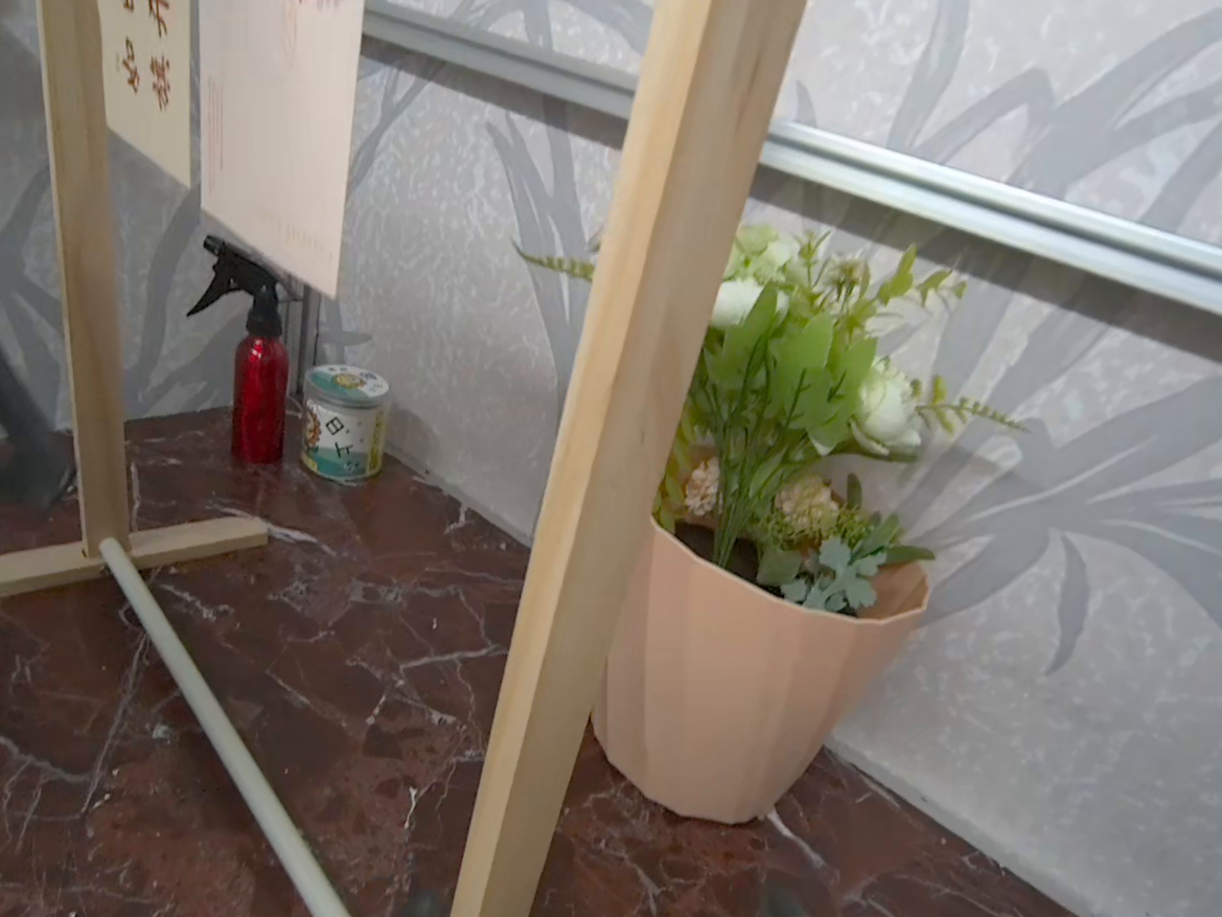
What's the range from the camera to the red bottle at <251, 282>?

25.1 inches.

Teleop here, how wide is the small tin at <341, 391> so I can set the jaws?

3.0 inches.

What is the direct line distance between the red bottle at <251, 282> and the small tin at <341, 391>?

4.6 inches.

